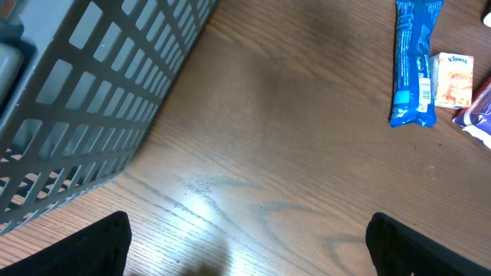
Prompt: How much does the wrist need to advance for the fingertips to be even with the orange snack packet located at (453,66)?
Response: 29.2 centimeters

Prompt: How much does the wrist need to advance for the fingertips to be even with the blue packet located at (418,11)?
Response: 33.3 centimeters

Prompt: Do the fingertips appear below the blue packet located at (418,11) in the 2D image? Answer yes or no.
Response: Yes

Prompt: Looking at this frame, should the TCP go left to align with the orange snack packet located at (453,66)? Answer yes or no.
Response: No

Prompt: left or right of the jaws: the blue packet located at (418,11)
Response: Right

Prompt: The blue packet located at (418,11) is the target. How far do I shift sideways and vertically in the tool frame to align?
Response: 24.9 centimeters to the right and 8.0 centimeters up

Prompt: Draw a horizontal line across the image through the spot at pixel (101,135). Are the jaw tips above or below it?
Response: Below

